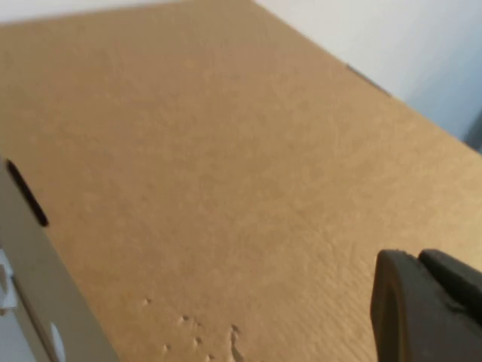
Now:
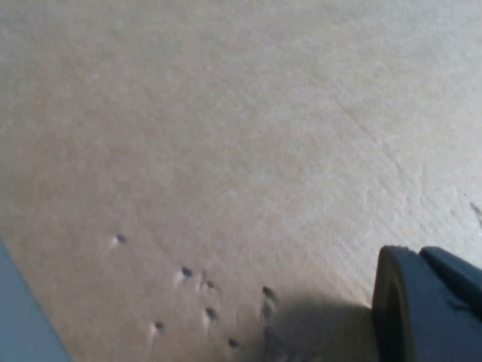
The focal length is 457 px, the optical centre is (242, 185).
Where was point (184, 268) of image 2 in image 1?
[183, 315]
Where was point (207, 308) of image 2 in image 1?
[196, 337]
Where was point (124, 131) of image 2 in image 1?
[152, 241]
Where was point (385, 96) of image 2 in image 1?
[328, 200]
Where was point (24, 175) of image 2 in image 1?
[97, 270]
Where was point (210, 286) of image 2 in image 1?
[199, 325]
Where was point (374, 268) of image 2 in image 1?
[307, 312]
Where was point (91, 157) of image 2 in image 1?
[133, 257]
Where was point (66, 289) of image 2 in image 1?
[118, 328]
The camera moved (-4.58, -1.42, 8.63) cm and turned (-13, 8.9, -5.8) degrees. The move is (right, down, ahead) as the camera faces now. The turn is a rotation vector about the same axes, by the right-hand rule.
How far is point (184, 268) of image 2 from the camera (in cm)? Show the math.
Match in image 1: (183, 315)
Lens distortion: small
With the camera's turn undone = (183, 315) rotated by (13, -8.9, 5.8) degrees = (104, 200)
Shift in x = 104 - 184 = -80 px
Pixels from centre = 104 - 242 = -138 px
Depth = (focal length × move right - pixels from centre × move ahead) / shift = (457 × (-4.58) - (-138) × 8.63) / (-80) = (-2093.06 - (-1190.94)) / (-80) = -902.12 / (-80) = 11.3 cm
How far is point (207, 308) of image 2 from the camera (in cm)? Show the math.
Match in image 1: (196, 337)
Lens distortion: small
With the camera's turn undone = (196, 337) rotated by (13, -8.9, 5.8) degrees = (116, 222)
Shift in x = 116 - 207 = -91 px
Pixels from centre = 116 - 242 = -126 px
Depth = (focal length × move right - pixels from centre × move ahead) / shift = (457 × (-4.58) - (-126) × 8.63) / (-91) = (-2093.06 - (-1087.38)) / (-91) = -1005.68 / (-91) = 11.1 cm
